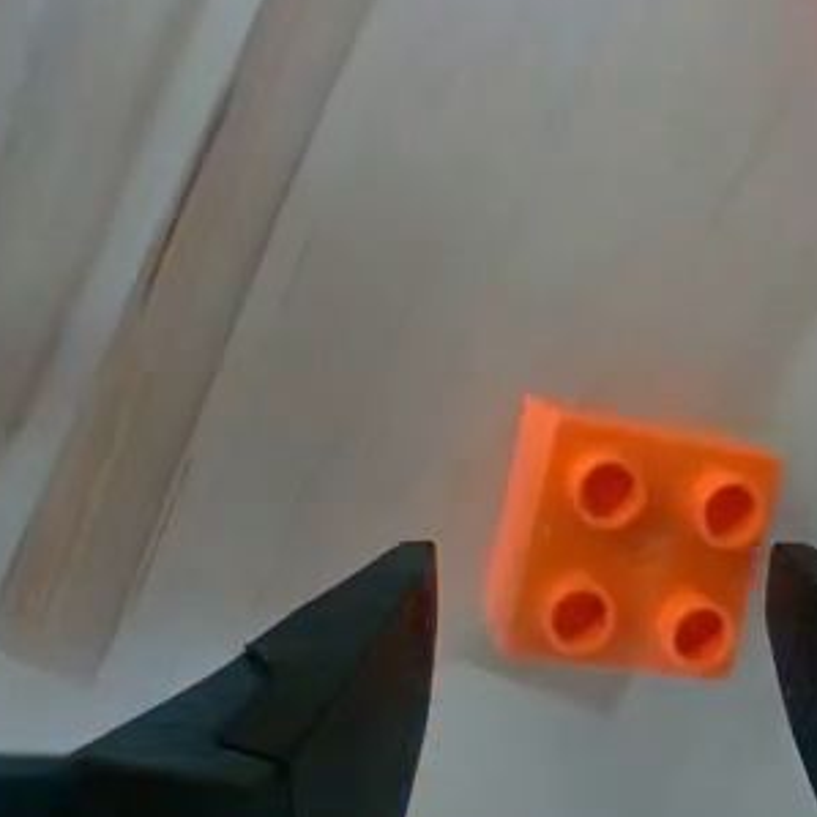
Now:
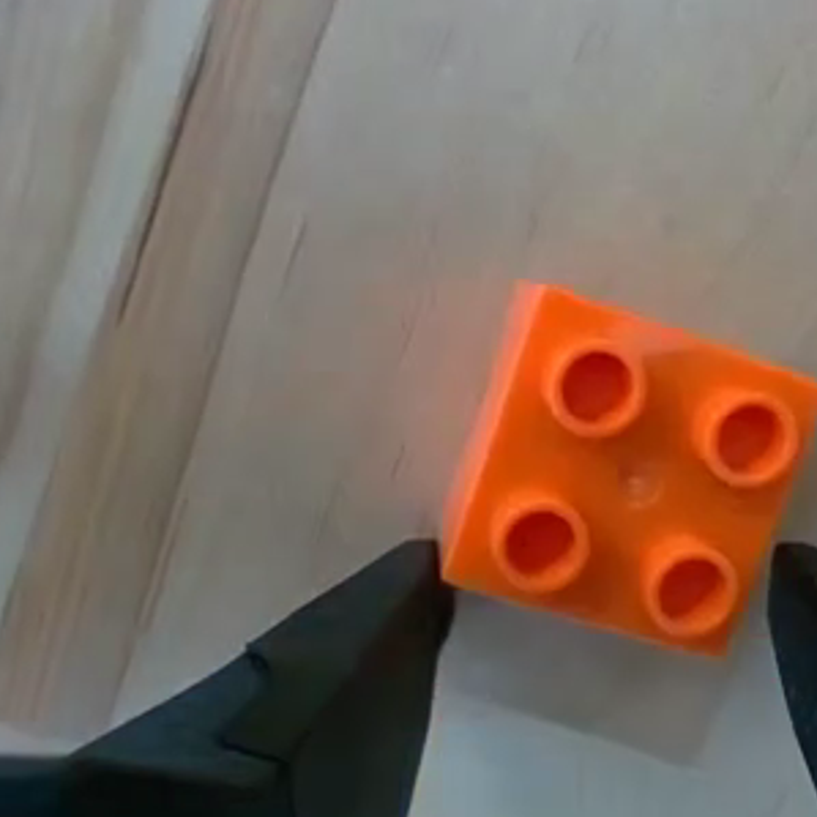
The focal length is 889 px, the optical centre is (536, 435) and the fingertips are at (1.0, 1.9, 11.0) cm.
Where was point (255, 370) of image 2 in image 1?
[256, 362]
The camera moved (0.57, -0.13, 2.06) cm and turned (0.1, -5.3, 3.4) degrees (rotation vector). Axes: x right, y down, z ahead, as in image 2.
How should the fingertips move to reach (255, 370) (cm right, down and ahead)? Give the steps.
In image 1: (256, 362)
Lens distortion: small
Corrected for the turn = (256, 362) rotated by (-0.1, 5.3, -3.4) degrees = (340, 379)
Shift in x = 340 − 255 = 85 px
Pixels from centre = 340 − 536 = -196 px
Depth = (focal length × move right − pixels from centre × move ahead) / shift = (889 × 0.57 − (-196) × 2.06) / 85 = (506.73 − (-403.76)) / 85 = 910.49 / 85 = 10.7 cm
Right of the camera = (x − centre x) × depth / focal length = (255 − 536) × 10.7 / 889 = -3.4 cm
Down from the camera = (y − centre y) × depth / focal length = (370 − 435) × 10.7 / 889 = -0.8 cm
From the fingertips = (right, down, depth) − fingertips = (-3.4, -0.8, 10.7) − (1.0, 1.9, 11.0) = (-4.4, -2.7, -0.3) cm
Between the fingers? no
